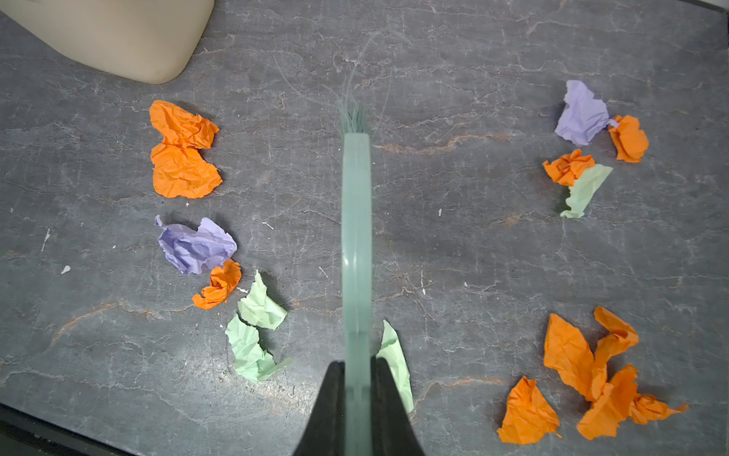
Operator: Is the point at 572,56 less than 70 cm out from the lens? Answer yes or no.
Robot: Yes
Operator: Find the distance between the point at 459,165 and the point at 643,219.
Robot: 22 cm
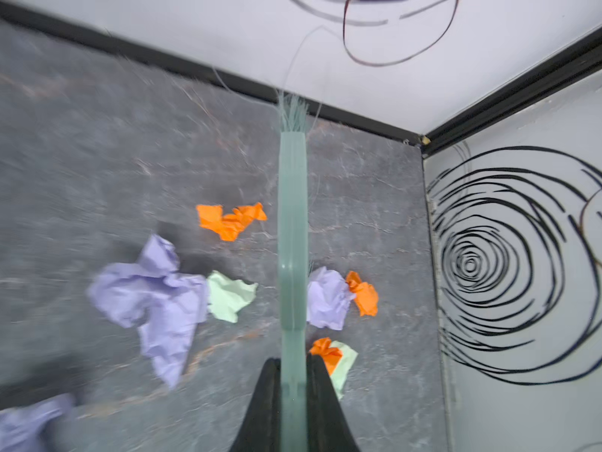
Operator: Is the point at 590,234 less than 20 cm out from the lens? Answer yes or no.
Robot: No
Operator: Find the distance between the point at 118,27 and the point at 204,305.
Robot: 30 cm
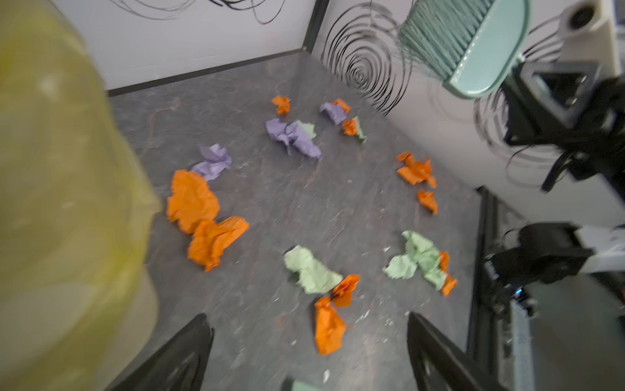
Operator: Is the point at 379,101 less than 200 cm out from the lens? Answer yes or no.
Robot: Yes
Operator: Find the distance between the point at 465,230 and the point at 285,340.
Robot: 49 cm
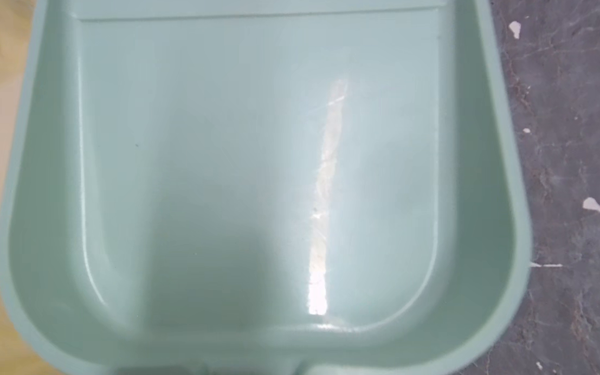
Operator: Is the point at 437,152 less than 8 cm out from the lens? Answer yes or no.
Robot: No
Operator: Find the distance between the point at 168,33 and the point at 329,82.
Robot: 6 cm
